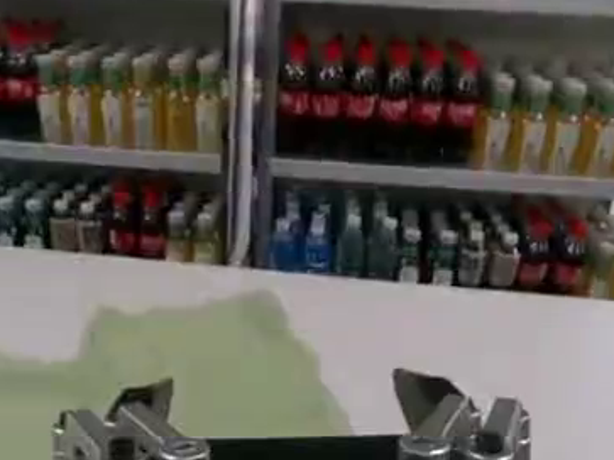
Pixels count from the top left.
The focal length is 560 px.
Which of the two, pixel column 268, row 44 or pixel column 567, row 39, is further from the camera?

pixel column 567, row 39

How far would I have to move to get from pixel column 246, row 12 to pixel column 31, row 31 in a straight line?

around 0.58 meters

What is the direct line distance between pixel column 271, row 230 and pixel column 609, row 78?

around 0.81 meters

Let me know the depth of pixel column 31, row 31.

around 1.29 meters

